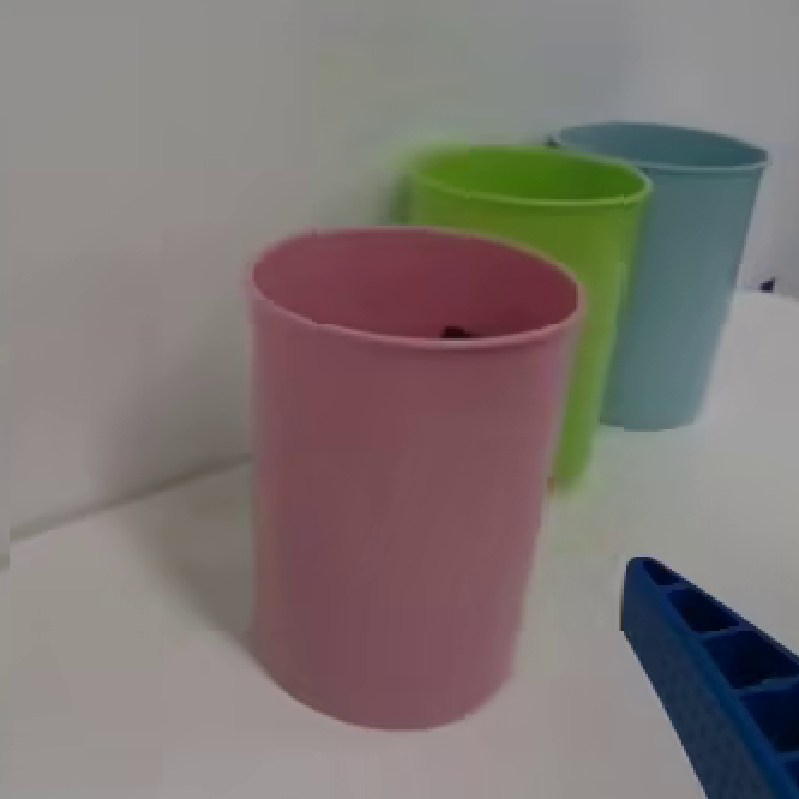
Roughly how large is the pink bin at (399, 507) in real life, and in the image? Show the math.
Real size ≈ 26.7 cm
Edges: (416, 229), (416, 725)
Size in pixels = 725 − 229 = 496 px
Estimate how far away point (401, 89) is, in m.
0.68
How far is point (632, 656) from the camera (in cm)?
53.7
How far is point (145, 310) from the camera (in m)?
0.63
